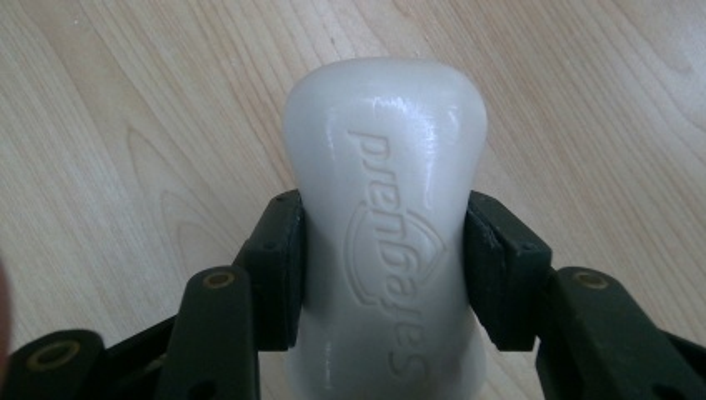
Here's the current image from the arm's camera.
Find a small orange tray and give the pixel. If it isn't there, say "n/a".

n/a

